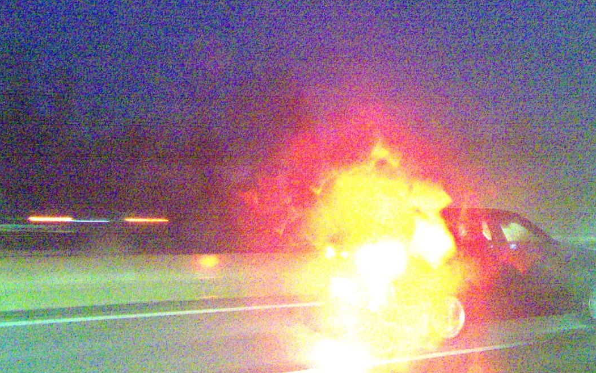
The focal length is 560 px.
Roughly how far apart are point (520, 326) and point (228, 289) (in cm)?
421

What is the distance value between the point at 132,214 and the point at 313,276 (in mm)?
37305

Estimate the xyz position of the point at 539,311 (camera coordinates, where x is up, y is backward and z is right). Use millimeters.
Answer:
(-1902, -8393, 3830)

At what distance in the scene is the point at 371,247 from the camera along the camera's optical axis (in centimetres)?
607

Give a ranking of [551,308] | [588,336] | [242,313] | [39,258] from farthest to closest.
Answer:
[39,258]
[551,308]
[588,336]
[242,313]

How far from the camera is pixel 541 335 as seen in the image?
682cm

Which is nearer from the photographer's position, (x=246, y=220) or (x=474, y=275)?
(x=246, y=220)

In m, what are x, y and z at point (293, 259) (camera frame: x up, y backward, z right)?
(-0.70, -5.54, -0.04)

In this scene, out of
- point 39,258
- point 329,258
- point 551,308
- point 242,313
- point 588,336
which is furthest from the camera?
point 39,258

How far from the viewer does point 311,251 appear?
19.3ft

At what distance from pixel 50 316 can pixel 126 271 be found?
1760 millimetres

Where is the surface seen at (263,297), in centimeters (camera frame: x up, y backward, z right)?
(-106, -560, -34)

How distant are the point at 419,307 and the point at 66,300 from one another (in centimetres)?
596

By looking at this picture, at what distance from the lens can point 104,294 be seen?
31.6 feet

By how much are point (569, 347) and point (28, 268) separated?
8090 mm

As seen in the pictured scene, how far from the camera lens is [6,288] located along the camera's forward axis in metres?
9.18

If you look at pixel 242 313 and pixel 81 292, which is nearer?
pixel 242 313

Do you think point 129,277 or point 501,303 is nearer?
point 501,303

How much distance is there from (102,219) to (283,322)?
34.7 metres

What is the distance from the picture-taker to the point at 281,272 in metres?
5.61

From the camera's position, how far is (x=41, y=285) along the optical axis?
9.32 meters

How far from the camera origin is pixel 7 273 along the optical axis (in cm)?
920

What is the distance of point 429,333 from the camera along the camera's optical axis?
6.73 metres
